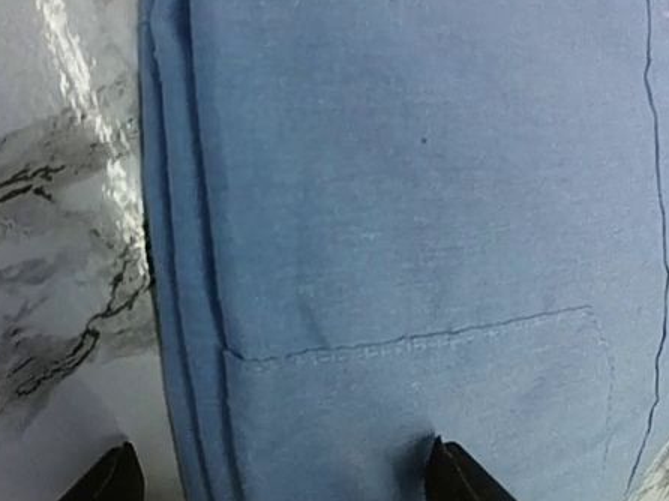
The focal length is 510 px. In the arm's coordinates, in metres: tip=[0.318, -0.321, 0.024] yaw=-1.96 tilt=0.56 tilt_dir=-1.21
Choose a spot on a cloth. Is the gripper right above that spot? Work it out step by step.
Cloth: at (438, 114)
Where the gripper would land: (268, 455)
Gap right in the image ≈ 0.044 m
Gap up in the image ≈ 0.073 m
Image right, in the arm's axes = (cos(yaw), sin(yaw)) = (cos(-1.96), sin(-1.96)) = (-0.379, -0.925)
Image up, in the arm's axes = (-sin(yaw), cos(yaw)) = (0.925, -0.379)
Move = gap right · image right + gap up · image up = 0.044 · (-0.379, -0.925) + 0.073 · (0.925, -0.379) = (0.051, -0.068) m
Target = tip + move = (0.318, -0.321) + (0.051, -0.068) = (0.369, -0.389) m
Length of the move = √(0.051² + (-0.068)²) = 0.085 m
Lined up (within 0.02 m)? 0.085 ≥ 0.02, so no
